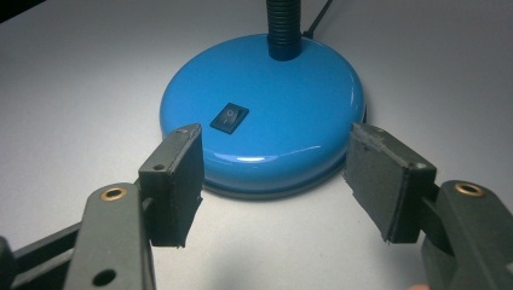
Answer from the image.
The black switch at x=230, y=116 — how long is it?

2.0 centimetres

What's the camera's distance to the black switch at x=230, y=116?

15.8 centimetres

